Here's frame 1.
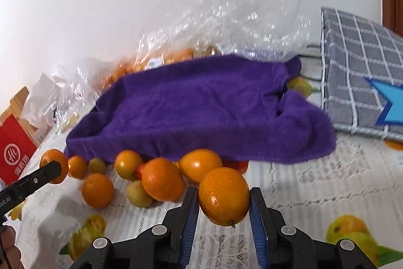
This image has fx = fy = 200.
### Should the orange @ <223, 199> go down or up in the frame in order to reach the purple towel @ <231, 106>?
Up.

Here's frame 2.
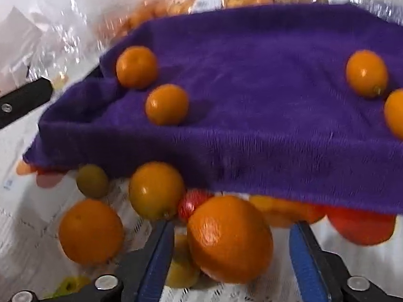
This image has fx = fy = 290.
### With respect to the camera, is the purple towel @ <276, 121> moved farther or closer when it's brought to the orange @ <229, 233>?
Closer.

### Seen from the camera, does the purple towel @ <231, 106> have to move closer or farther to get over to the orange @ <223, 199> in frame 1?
Closer.

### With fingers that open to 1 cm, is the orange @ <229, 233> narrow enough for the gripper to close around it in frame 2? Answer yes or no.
No.

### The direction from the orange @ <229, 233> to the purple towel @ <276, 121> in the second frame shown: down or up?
Up.

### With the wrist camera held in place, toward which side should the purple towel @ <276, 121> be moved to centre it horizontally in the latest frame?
Left.

